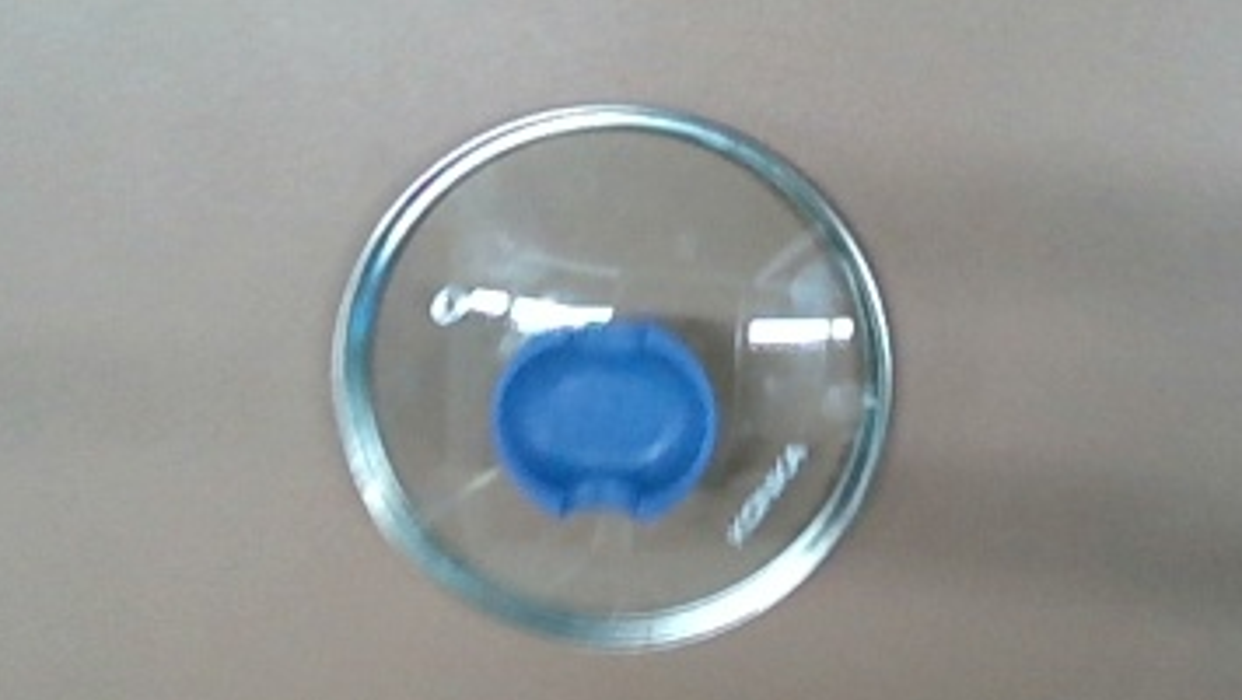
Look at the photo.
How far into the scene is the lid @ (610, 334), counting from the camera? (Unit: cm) 36.8
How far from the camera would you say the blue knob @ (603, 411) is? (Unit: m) 0.371
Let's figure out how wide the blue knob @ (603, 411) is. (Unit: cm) 6.2
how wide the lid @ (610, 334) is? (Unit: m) 0.173
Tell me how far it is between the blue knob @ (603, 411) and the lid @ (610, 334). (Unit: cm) 2.1
